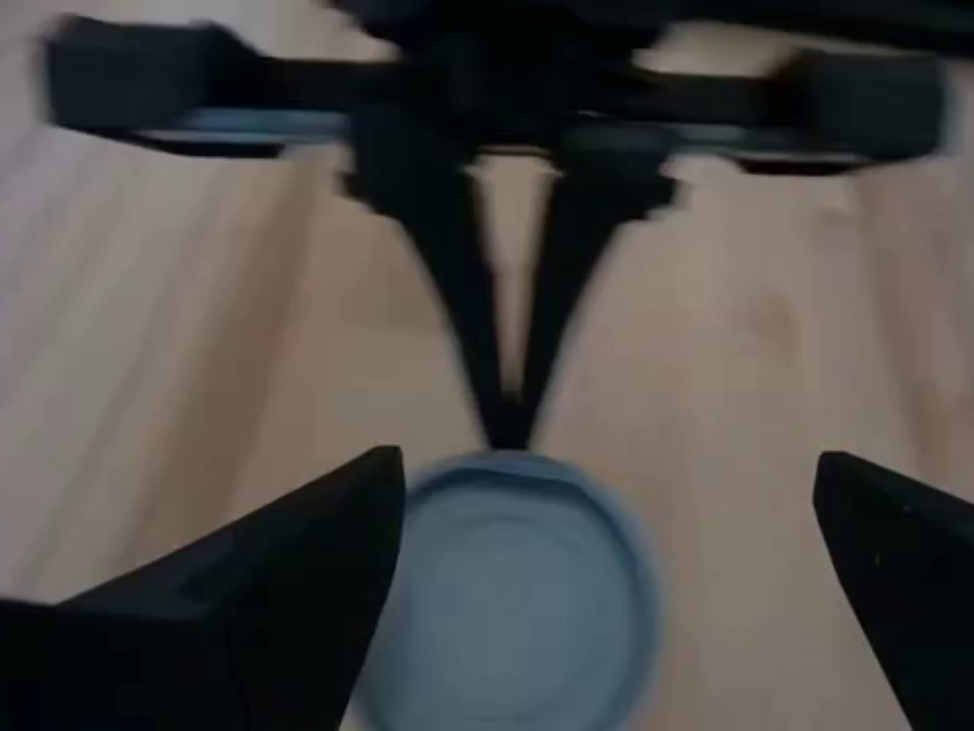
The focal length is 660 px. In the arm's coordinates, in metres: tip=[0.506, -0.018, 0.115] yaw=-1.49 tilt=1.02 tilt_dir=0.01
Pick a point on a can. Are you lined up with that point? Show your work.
Can: pixel (512, 591)
Spot straight below the gripper: (597, 571)
Gap right in the image ≈ -0.018 m
Gap up in the image ≈ -0.004 m
Image right, in the arm's axes = (cos(yaw), sin(yaw)) = (cos(-1.49), sin(-1.49)) = (0.081, -0.997)
Image up, in the arm's axes = (-sin(yaw), cos(yaw)) = (0.997, 0.081)
Move = gap right × image right + gap up × image up = -0.018 × (0.081, -0.997) + (-0.004) × (0.997, 0.081) = (-0.005, 0.018) m
New position = tip + move = (0.506, -0.018) + (-0.005, 0.018) = (0.501, 0.000) m
Distance to move = √((-0.005)² + 0.018²) = 0.019 m
Lined up (within 0.02 m)? 0.019 < 0.02, so yes
